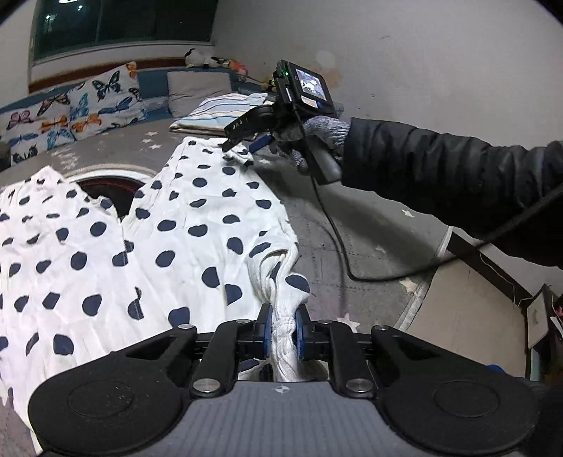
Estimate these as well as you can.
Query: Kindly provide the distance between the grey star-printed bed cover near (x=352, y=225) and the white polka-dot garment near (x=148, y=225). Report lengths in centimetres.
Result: 25.6
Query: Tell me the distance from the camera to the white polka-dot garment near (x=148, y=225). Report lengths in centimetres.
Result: 25.7
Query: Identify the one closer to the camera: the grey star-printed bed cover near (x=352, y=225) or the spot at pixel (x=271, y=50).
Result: grey star-printed bed cover near (x=352, y=225)
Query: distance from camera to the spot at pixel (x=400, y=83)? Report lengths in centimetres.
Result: 139.3
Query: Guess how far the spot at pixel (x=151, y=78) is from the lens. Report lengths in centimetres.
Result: 150.2
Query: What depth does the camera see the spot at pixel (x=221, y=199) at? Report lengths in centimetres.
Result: 31.4
